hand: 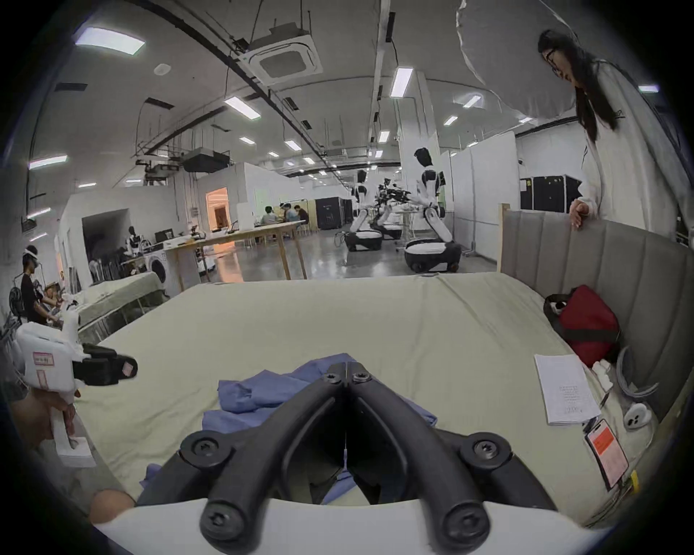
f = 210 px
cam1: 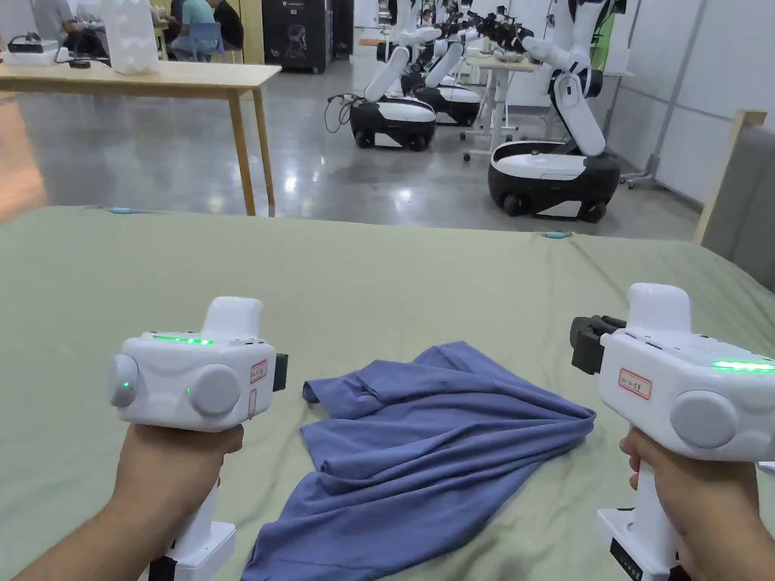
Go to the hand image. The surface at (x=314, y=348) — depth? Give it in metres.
Around 0.5 m.

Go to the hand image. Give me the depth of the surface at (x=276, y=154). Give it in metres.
Around 7.3 m.

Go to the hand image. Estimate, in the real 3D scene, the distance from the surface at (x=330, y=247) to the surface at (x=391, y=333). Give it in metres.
Around 4.3 m.

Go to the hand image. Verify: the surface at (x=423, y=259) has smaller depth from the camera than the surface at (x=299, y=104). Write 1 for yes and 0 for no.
1

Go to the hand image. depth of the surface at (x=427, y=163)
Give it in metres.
Around 2.2 m.

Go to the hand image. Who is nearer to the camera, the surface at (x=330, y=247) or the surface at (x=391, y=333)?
The surface at (x=391, y=333).

